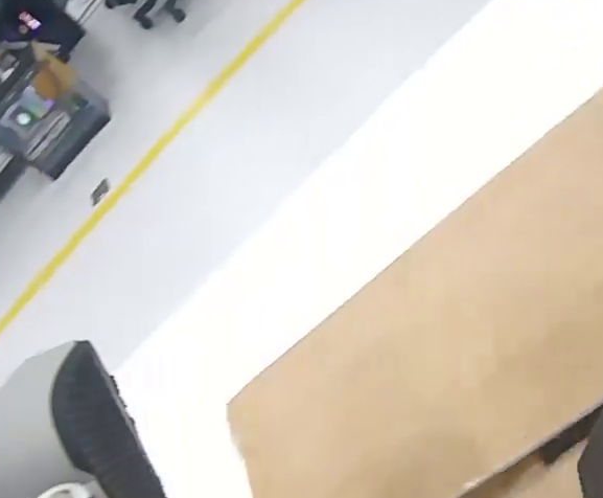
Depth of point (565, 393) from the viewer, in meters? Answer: About 0.161 meters from the camera.
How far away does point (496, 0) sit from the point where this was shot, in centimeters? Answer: 55.2 centimeters from the camera.
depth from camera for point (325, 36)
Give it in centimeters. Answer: Estimated at 200.9 centimeters.
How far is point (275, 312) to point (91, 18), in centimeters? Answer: Roughly 399.3 centimeters.
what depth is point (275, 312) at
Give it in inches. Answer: I'd say 20.6 inches.
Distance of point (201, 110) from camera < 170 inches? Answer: yep
